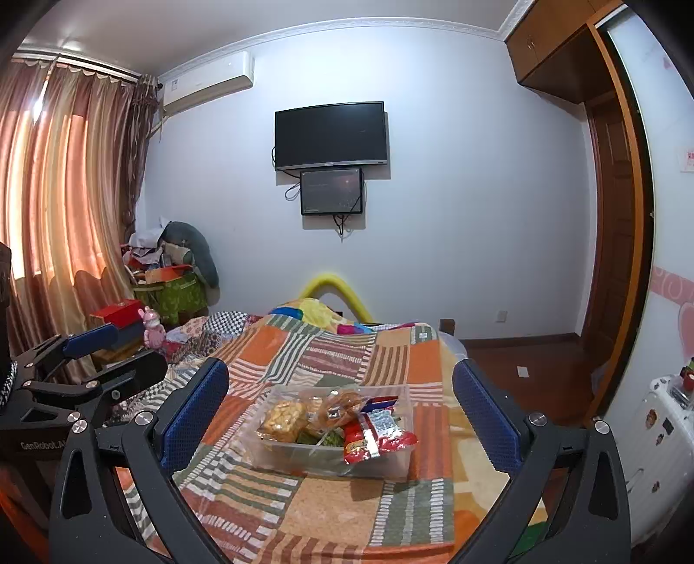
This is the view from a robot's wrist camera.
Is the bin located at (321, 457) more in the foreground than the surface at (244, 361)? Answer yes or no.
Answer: yes
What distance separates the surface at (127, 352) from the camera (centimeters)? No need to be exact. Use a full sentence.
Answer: Relative to the camera, the surface at (127, 352) sits at a depth of 95 centimeters.
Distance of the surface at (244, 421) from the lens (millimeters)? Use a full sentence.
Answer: The camera sees the surface at (244, 421) at a depth of 491 millimeters.
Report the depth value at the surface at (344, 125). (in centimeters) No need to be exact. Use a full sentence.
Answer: The distance from the camera to the surface at (344, 125) is 146 centimeters.
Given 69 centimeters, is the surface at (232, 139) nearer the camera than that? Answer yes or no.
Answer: no
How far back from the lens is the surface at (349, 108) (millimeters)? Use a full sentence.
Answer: The distance from the camera to the surface at (349, 108) is 1421 millimeters.
